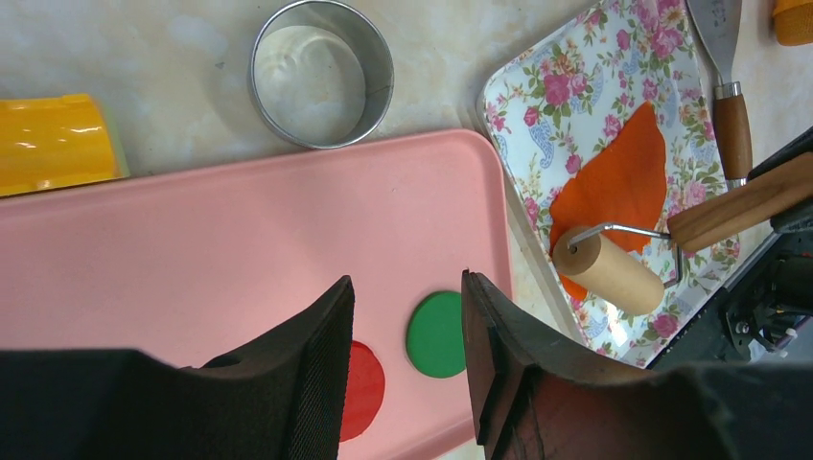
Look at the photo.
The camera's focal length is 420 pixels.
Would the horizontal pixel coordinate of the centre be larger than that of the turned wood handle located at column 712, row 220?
no
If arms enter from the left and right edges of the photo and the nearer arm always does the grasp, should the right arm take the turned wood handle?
yes
